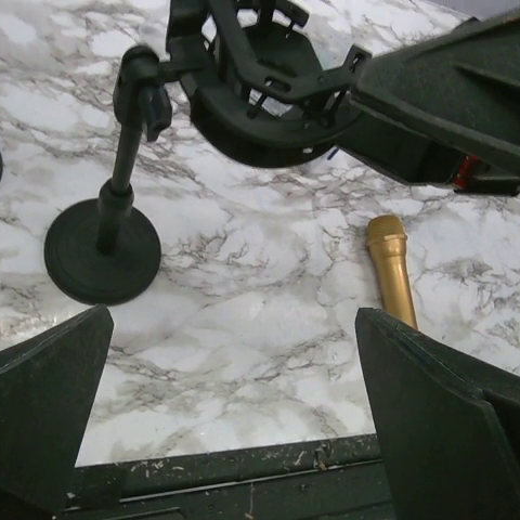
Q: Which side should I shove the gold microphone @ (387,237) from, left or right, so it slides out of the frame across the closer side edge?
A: left
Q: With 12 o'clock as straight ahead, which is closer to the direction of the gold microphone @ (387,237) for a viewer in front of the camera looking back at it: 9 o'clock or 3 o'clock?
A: 9 o'clock
